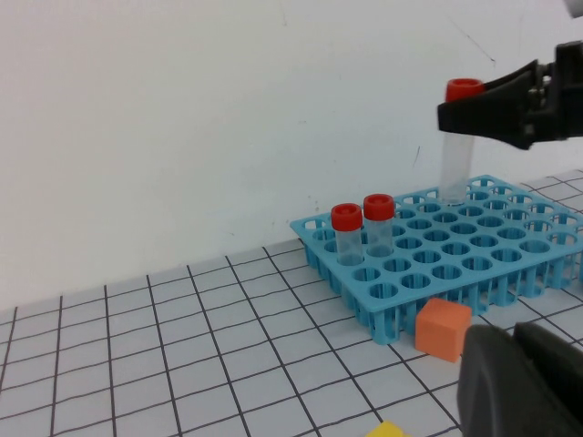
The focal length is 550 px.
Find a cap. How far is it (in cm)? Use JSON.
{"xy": [347, 214], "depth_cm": 51.4}
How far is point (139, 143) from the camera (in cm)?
60.6
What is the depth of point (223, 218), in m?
0.675
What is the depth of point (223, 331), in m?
0.542
